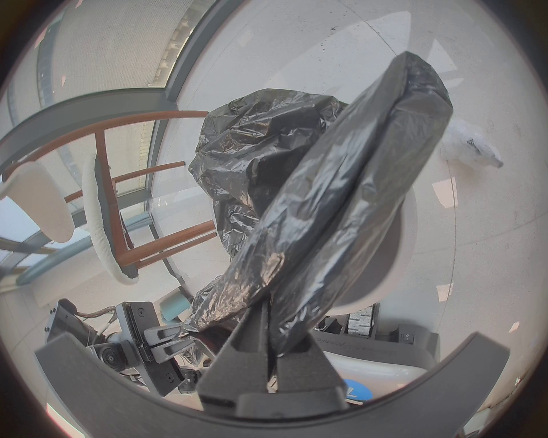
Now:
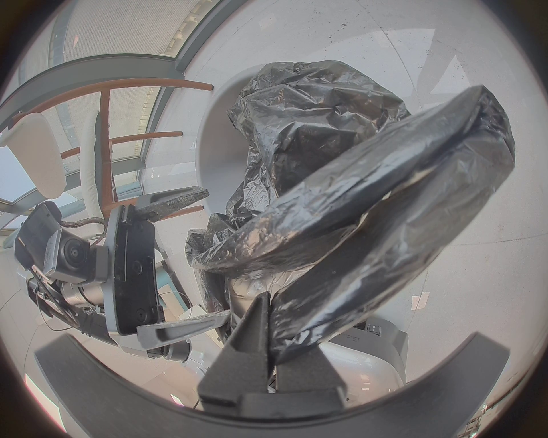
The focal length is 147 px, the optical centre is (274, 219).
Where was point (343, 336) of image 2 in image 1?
[379, 352]
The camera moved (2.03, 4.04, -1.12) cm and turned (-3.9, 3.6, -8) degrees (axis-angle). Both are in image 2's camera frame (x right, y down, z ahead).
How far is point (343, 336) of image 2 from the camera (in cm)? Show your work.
In image 1: (379, 352)
Lens distortion: too large to triangulate
Estimated depth ~ 20.8 cm
